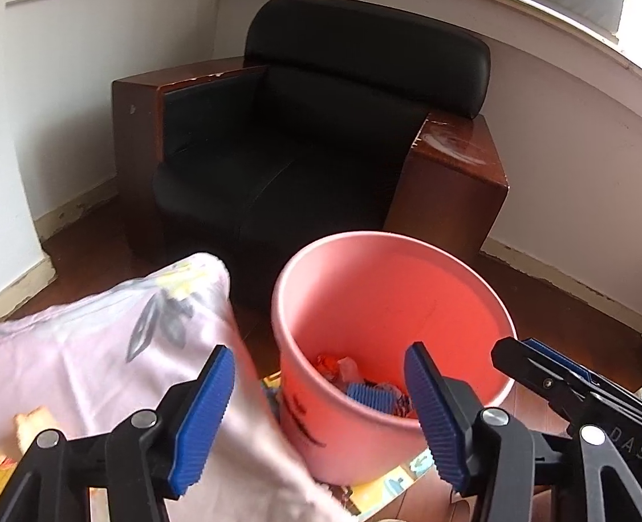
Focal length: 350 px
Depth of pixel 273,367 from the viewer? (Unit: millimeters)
Maybe 800 mm.

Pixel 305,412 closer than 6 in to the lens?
no

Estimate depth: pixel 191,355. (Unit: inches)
Roughly 10.0 in.

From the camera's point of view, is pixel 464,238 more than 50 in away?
no

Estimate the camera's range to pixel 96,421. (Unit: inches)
Its depth is about 7.7 in.

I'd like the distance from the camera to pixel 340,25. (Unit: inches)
36.9 in, roughly.

